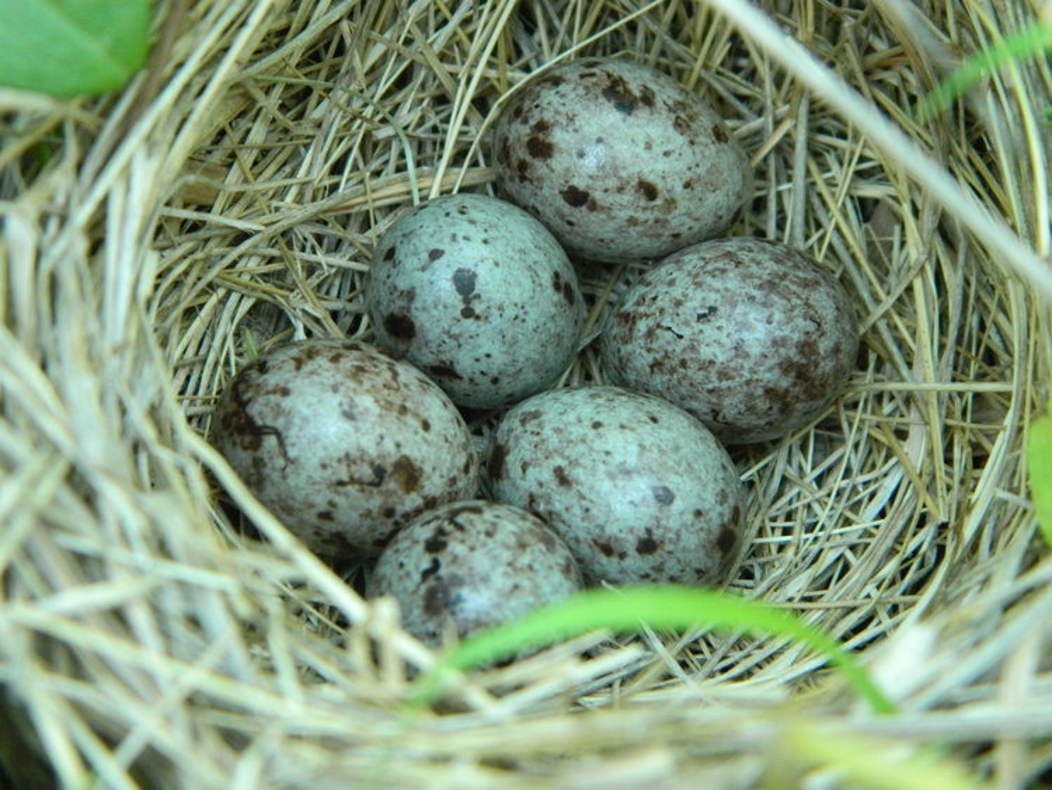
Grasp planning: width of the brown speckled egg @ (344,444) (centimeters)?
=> 1.7 cm
